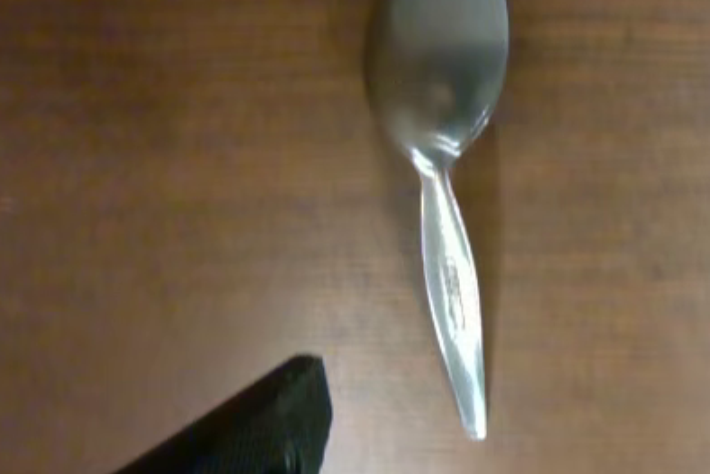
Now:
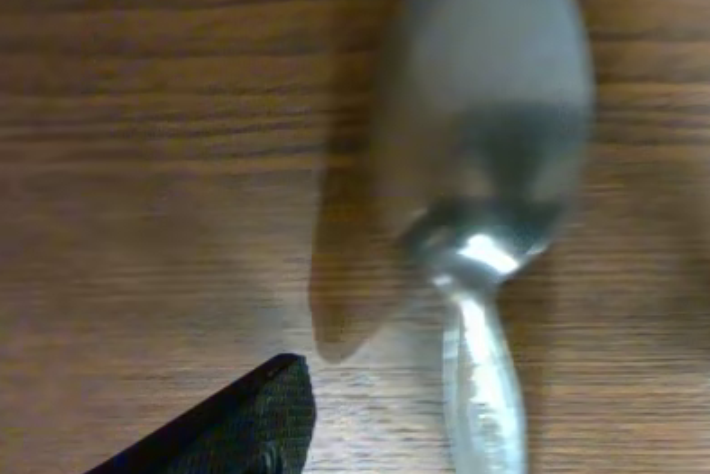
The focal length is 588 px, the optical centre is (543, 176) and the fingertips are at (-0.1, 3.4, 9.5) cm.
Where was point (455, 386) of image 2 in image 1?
[428, 240]
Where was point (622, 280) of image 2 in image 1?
[547, 170]
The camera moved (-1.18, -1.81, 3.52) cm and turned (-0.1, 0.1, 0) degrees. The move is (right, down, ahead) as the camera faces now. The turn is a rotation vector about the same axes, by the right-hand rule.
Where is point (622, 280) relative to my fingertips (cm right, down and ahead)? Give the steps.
Match in image 1: (547, 170)
Lens distortion: small
With the camera's turn undone = (547, 170) rotated by (0.1, -0.1, 0) degrees = (546, 169)
Parallax in y = 169 - 280 = -111 px
Pixels from centre = 169 - 176 = -7 px
Depth = (focal length * move down - pixels from centre * move ahead) / parallax = (588 * (-1.81) - (-7) * 3.52) / (-111) = (-1064.28 - (-24.64)) / (-111) = -1039.64 / (-111) = 9.4 cm
Right of the camera = (x - centre x) * depth / focal length = (622 - 543) * 9.4 / 588 = 1.3 cm
Down from the camera = (y - centre y) * depth / focal length = (280 - 176) * 9.4 / 588 = 1.7 cm
Offset = (right, down, depth) - fingertips = (1.3, 1.7, 9.4) - (-0.1, 3.4, 9.5) = (1.4, -1.7, -0.1) cm
Would the fingertips close on that exact spot? maybe
